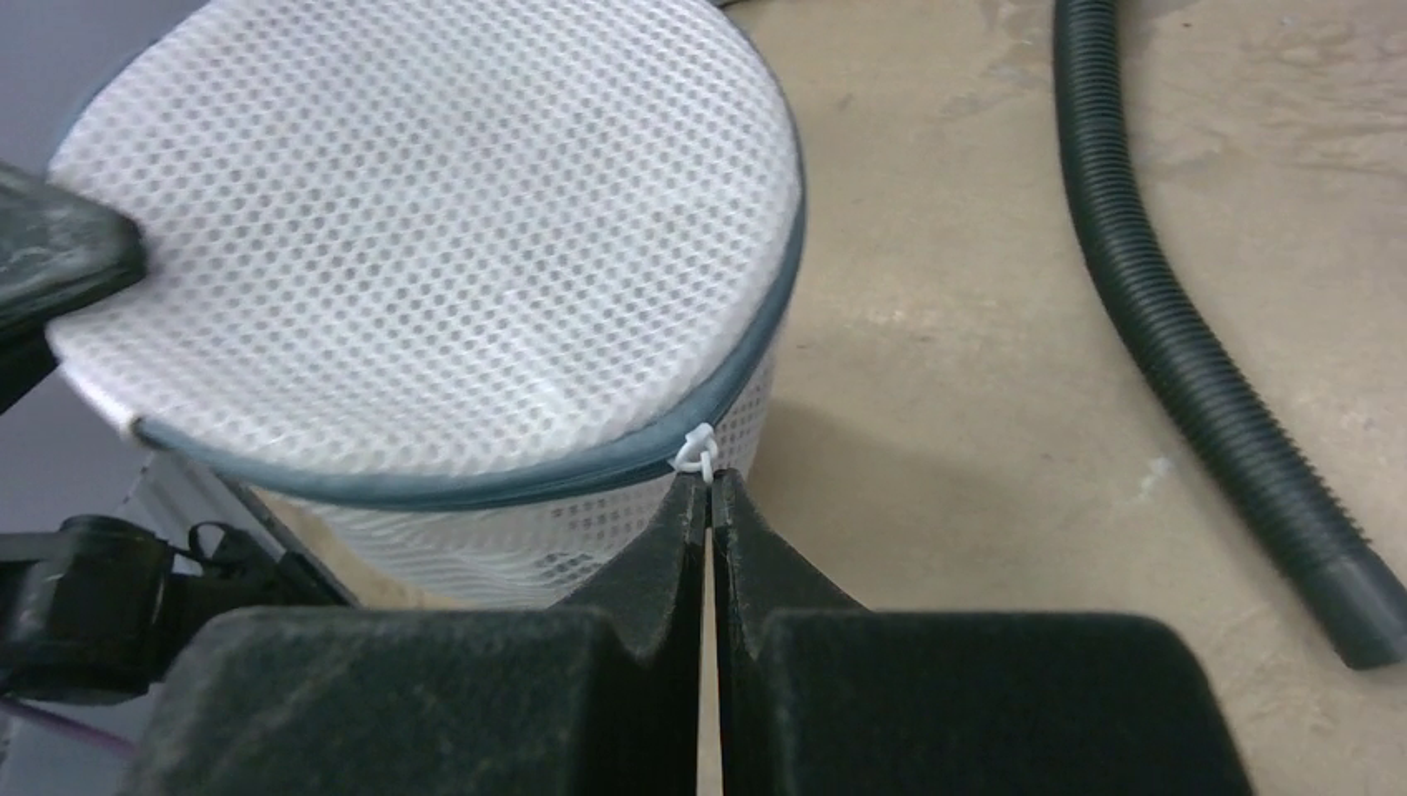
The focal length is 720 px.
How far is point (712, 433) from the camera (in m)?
0.15
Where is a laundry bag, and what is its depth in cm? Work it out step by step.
Position in the image: (457, 191)
Edge pixels: (102, 302), (787, 302)
Apparent size = 787 - 102 = 685 px
Actual size ~ 13.8 cm
Distance from the camera = focal length * actual size / apparent size = 720 * 13.8 / 685 = 14.5 cm
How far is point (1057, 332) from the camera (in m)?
0.28
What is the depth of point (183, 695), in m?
0.03
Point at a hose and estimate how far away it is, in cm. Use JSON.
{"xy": [1306, 531], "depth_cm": 20.5}
